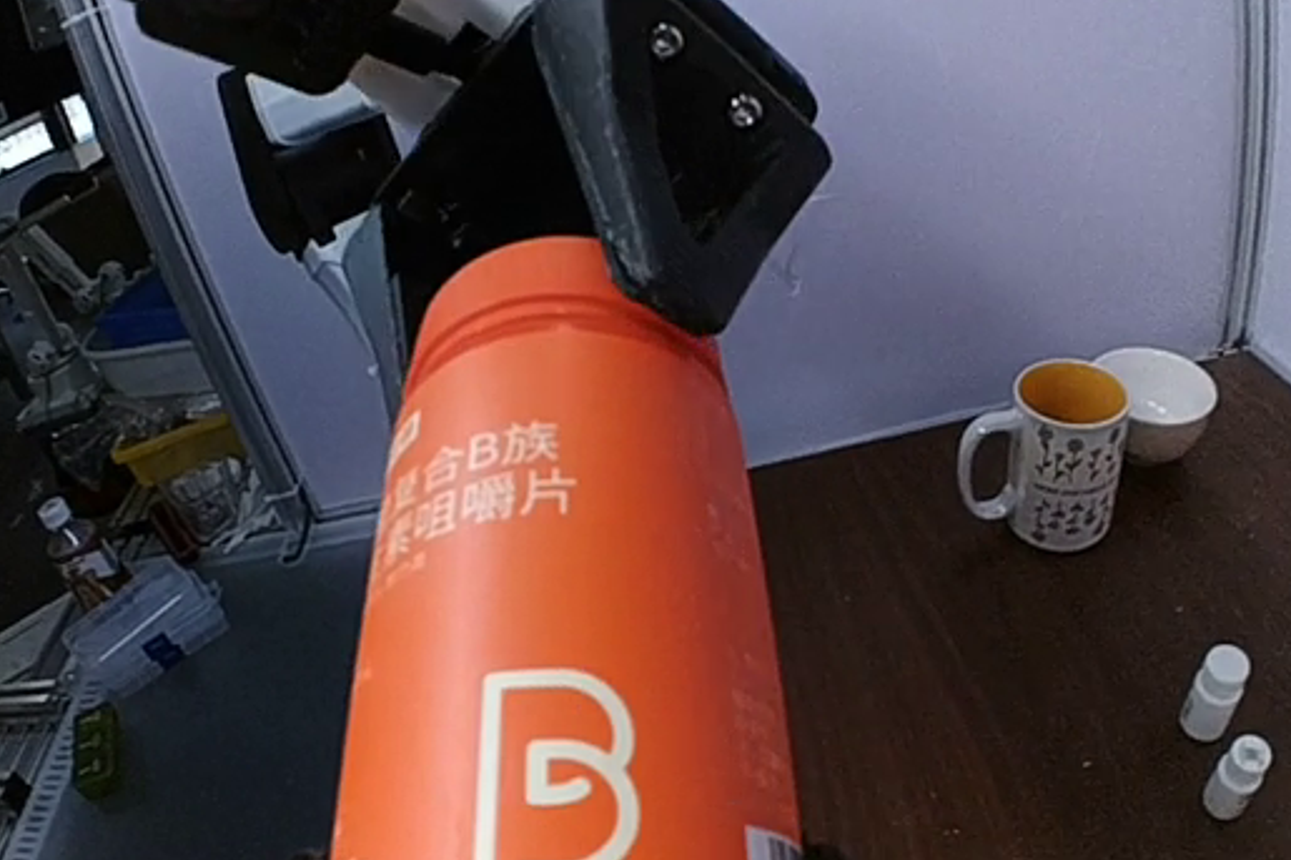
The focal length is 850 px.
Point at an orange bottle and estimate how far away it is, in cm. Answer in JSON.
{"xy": [567, 856], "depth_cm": 6.5}
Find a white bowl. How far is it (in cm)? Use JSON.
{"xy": [1169, 387], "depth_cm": 58.9}
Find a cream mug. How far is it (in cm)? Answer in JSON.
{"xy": [1056, 475], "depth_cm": 51.6}
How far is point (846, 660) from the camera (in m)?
0.540
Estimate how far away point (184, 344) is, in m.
0.887
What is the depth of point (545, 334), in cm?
10.6
